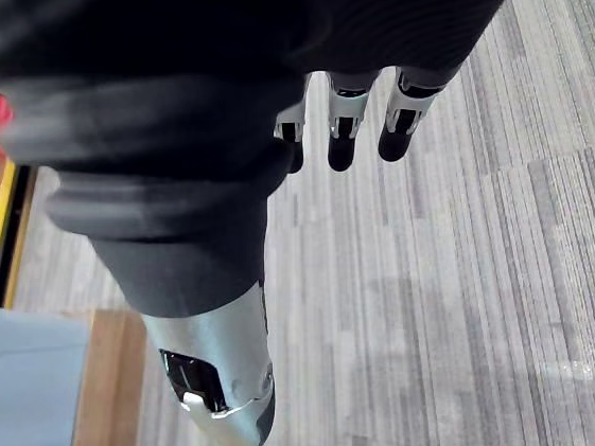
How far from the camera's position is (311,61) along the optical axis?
0.067 m

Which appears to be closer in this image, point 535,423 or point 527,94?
point 535,423

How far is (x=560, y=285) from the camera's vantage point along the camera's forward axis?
0.501m

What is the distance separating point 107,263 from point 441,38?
0.086 meters

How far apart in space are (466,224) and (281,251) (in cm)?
43.8

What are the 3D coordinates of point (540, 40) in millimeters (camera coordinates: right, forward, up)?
(451, 614, 338)

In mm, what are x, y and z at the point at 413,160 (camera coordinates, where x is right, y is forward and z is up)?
(244, 689, 132)

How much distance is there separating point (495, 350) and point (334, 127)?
0.533m

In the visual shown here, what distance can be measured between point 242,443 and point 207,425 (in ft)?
0.045

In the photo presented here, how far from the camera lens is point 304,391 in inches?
27.52

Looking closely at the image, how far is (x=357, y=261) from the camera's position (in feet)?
2.301

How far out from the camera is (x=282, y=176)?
0.231ft

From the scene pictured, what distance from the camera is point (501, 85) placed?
62.9cm

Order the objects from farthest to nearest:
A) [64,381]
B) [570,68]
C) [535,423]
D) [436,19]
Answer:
1. [64,381]
2. [570,68]
3. [535,423]
4. [436,19]

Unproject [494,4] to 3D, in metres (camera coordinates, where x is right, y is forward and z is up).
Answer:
(0.042, 0.070, 0.046)

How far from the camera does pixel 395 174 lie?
27.68 inches

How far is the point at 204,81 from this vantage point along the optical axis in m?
0.047

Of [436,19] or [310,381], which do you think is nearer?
[436,19]

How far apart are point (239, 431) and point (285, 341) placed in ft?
2.347

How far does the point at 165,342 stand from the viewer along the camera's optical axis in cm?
6.8

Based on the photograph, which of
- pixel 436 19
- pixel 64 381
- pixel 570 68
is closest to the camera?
pixel 436 19

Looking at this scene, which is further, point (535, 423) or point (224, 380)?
point (535, 423)

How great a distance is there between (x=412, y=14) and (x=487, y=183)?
626 mm
